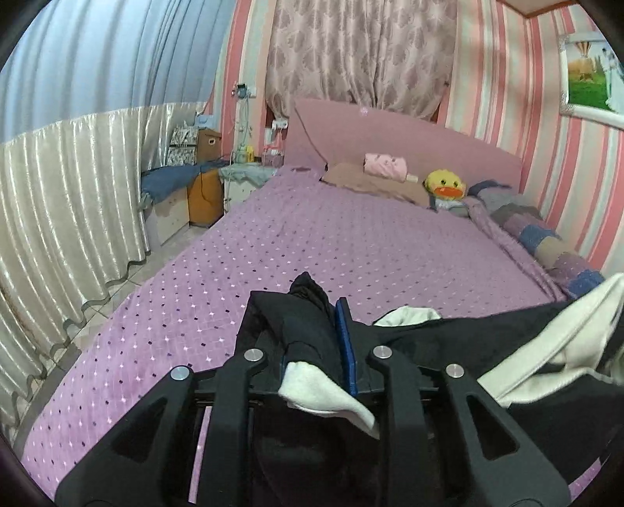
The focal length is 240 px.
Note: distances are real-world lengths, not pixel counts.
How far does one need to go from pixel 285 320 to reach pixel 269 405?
0.039 m

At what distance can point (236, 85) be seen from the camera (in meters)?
1.612

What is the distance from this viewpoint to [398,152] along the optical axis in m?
1.548

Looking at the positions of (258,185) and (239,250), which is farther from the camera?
(258,185)

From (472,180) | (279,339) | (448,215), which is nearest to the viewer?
(279,339)

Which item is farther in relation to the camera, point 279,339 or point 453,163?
point 453,163

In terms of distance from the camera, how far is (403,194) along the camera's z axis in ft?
4.550

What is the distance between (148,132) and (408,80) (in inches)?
76.96

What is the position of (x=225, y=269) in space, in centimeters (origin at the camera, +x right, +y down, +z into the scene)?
(-22.5, 5.5, 60.2)

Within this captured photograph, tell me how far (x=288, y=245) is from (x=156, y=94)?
4.975ft

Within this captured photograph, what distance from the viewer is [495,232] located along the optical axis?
1083mm

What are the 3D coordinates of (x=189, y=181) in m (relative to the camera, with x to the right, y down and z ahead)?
(-0.865, -0.472, 1.505)

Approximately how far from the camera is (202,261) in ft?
2.035

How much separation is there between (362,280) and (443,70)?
1785 millimetres

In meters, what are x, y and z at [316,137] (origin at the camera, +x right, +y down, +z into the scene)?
(0.031, -0.807, 1.637)

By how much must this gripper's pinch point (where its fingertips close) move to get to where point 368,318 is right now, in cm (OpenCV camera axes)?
(12.9, 12.6, 39.4)

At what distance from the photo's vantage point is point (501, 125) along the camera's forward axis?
4.444 feet

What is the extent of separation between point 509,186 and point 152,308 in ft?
7.324

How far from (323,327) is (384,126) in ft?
5.829

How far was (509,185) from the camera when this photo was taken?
143.6 centimetres

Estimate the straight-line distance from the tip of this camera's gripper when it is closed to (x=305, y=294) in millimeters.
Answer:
16

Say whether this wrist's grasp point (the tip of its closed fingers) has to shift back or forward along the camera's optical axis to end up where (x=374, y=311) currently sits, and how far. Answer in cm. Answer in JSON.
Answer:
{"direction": "forward", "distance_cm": 41.5}

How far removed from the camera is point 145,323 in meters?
0.397

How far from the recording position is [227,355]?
1.256 feet

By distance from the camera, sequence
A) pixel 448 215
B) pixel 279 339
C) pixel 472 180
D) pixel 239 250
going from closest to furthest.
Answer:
pixel 279 339
pixel 239 250
pixel 448 215
pixel 472 180

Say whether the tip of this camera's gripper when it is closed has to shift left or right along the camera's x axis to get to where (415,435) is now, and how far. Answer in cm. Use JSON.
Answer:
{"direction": "right", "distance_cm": 2.5}

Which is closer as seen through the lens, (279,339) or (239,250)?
(279,339)
